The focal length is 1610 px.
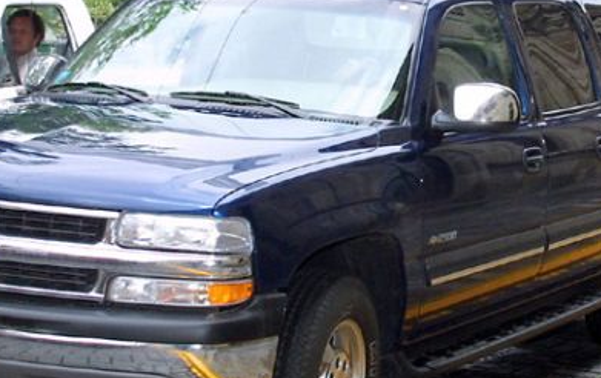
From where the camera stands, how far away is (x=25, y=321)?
524 cm

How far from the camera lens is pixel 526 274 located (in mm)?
7213

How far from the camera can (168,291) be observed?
17.1ft

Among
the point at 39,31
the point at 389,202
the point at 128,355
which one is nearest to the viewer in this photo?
the point at 128,355

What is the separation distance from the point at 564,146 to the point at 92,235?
2970mm

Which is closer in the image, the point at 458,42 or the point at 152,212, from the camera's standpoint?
the point at 152,212

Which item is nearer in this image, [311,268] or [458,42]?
[311,268]

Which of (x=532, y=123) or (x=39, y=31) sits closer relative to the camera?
(x=532, y=123)

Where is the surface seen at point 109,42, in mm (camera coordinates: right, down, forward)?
(-846, -652, 7159)

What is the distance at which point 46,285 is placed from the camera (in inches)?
209

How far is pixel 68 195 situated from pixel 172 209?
363mm

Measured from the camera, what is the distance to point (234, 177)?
17.8 ft

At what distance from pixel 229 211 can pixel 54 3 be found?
5932mm

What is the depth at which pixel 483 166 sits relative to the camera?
6.78 m

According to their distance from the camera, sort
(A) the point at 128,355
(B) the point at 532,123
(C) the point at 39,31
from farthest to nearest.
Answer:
(C) the point at 39,31 → (B) the point at 532,123 → (A) the point at 128,355

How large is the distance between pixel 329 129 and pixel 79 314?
1.41 m

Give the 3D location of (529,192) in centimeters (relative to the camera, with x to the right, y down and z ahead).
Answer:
(102, 2, 717)

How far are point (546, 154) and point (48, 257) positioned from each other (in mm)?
2842

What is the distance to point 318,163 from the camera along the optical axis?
5756mm

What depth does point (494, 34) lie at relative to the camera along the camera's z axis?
23.9 feet

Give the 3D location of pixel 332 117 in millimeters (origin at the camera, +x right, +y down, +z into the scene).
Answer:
(126, -280, 6316)

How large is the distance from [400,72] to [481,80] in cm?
65

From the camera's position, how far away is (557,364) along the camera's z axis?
8.42m
